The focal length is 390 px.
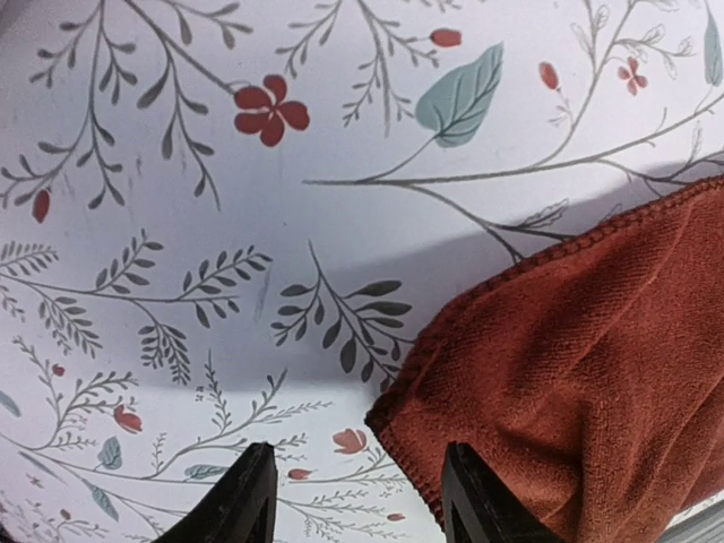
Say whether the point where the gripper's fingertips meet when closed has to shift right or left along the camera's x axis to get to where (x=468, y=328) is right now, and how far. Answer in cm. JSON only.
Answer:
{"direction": "right", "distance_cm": 3.1}

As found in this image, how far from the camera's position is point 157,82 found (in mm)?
85

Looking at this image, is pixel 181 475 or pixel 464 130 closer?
pixel 464 130

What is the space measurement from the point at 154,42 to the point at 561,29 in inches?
4.44

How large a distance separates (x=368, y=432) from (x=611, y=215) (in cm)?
10.5

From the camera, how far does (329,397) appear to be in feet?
0.377

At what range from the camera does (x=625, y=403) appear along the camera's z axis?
0.104m

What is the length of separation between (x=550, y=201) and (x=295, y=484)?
129 millimetres

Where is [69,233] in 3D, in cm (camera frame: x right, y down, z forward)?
(-8.9, -1.0, 9.5)

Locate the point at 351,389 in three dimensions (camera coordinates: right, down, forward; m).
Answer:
(-0.002, 0.038, 0.114)

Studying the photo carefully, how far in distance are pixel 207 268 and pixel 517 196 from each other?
0.288 feet

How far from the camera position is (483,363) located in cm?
10.8

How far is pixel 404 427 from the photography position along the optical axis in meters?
0.111

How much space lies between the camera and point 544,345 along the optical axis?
0.346 feet

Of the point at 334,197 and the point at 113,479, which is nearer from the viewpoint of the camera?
the point at 334,197

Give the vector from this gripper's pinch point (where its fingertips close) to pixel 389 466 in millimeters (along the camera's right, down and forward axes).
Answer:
(11, 20, 31)

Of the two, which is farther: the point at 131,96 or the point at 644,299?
the point at 644,299

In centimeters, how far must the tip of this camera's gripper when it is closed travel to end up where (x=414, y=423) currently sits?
2.4

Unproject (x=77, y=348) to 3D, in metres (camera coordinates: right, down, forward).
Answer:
(-0.097, 0.029, 0.107)

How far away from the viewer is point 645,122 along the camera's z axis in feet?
0.306

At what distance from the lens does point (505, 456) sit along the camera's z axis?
0.361 feet

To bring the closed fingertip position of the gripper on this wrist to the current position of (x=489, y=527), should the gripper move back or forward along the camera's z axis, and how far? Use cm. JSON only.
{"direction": "back", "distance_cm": 3.5}

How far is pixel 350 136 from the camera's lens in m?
0.093

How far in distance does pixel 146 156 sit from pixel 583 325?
0.434ft

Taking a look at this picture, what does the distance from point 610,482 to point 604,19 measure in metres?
0.155
